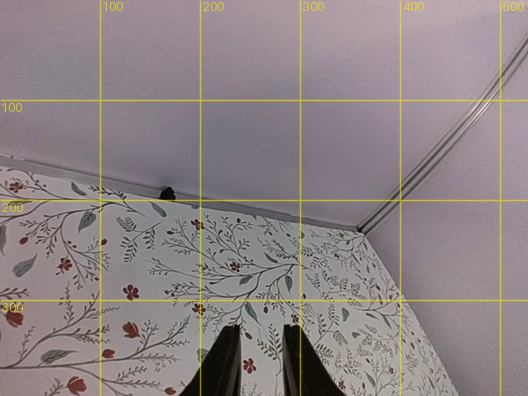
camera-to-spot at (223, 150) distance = 39.4 centimetres
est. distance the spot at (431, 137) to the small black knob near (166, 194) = 59.5 centimetres
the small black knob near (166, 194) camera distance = 38.6 centimetres
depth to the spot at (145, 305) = 24.2 centimetres
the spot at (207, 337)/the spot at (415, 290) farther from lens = the spot at (415, 290)
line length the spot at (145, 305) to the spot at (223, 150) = 23.4 centimetres
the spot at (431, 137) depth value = 58.3 centimetres
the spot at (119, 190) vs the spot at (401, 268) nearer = the spot at (119, 190)
